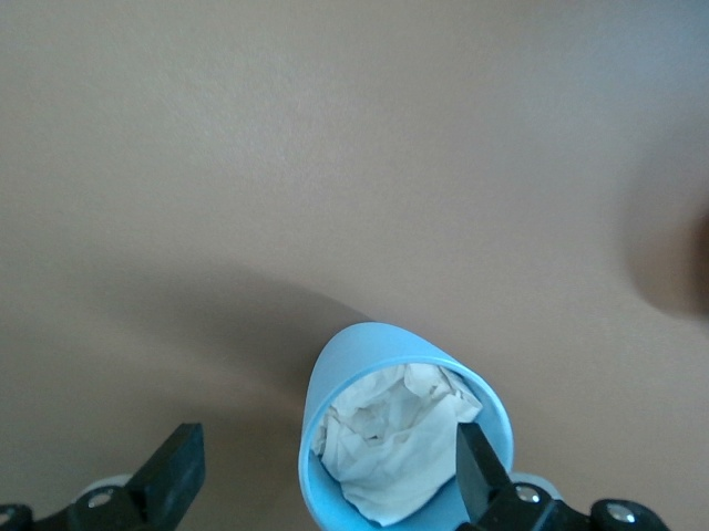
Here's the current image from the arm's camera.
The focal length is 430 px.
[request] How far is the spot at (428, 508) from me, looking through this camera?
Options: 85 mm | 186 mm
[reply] 186 mm
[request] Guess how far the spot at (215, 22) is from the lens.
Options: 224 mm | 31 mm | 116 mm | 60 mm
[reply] 224 mm
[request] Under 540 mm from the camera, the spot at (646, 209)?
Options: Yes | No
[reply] Yes
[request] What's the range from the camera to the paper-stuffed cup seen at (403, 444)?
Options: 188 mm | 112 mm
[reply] 188 mm
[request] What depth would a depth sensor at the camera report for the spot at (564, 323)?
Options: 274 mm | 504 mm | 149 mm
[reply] 274 mm
